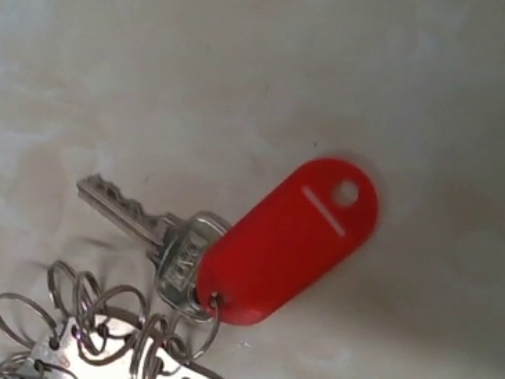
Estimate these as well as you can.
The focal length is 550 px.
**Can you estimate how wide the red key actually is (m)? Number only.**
0.022

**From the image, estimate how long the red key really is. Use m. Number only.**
0.046

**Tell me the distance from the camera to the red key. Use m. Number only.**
0.123

